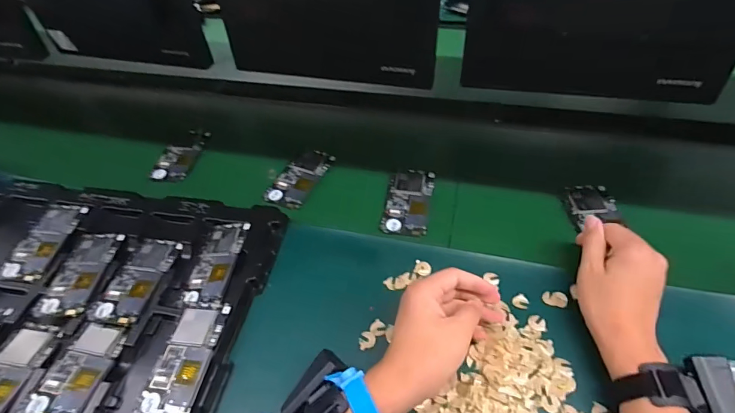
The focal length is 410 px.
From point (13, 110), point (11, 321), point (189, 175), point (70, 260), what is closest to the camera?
point (11, 321)

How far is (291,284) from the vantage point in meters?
0.505

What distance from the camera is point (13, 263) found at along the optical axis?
0.534 metres

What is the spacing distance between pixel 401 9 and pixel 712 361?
1.900ft

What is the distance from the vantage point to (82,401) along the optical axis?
41.9 cm

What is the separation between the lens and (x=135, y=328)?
0.469 meters

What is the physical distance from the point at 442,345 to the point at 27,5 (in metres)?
1.020

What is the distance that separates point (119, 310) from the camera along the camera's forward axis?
0.483m

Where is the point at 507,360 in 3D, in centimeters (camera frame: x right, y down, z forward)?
(14.8, 16.2, 42.7)

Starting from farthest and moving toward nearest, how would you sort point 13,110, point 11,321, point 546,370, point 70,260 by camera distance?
point 13,110 → point 70,260 → point 11,321 → point 546,370

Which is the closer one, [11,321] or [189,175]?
[11,321]

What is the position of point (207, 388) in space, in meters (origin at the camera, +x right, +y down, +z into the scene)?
(-0.165, 0.188, 0.419)

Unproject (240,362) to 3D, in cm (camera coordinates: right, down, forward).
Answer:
(-14.1, 17.4, 45.2)

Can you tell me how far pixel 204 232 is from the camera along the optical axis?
0.556 metres

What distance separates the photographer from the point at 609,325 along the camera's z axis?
396mm

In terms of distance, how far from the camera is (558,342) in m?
0.440

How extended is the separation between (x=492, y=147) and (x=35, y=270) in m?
0.699

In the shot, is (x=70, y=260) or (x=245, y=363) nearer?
(x=245, y=363)

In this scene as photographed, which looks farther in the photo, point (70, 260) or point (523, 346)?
point (70, 260)

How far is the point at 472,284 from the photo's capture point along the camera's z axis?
41.5cm

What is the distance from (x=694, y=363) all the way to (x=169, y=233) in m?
0.615

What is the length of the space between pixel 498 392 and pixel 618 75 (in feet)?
1.623

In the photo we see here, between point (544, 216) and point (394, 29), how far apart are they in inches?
14.68
